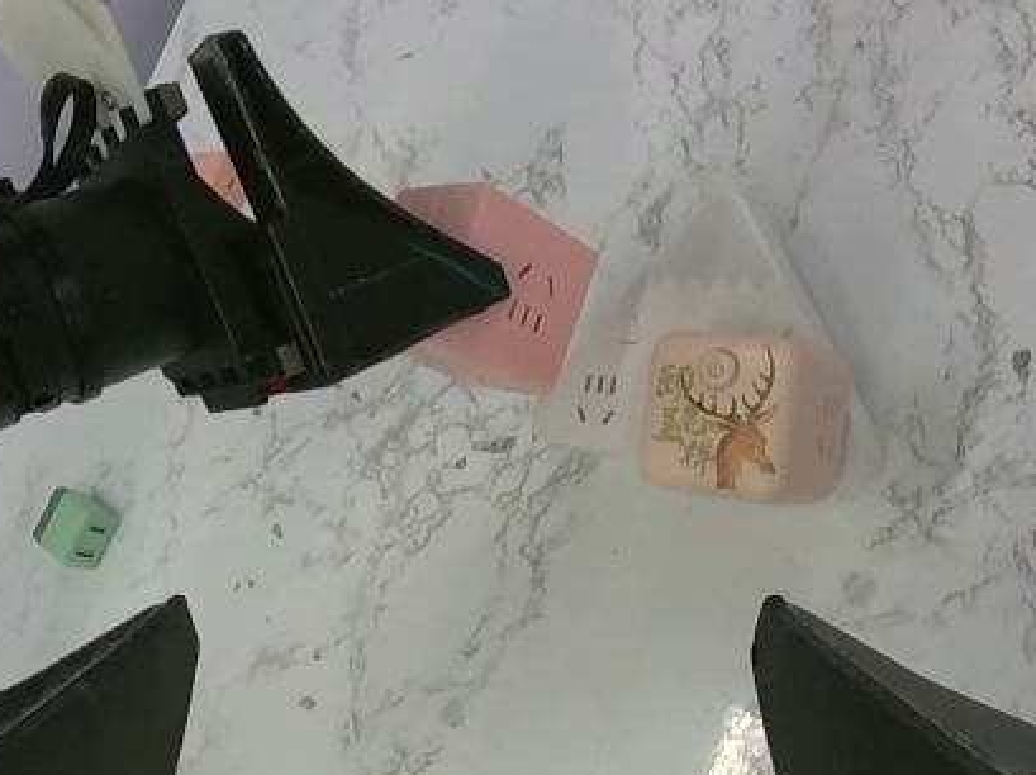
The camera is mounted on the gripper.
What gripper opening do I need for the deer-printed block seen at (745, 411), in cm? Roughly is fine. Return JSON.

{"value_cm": 7}

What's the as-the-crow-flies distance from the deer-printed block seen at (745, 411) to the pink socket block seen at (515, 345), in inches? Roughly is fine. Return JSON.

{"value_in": 3}

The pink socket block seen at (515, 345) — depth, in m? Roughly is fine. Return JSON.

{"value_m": 0.36}

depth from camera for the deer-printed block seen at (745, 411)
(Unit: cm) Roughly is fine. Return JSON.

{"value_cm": 33}

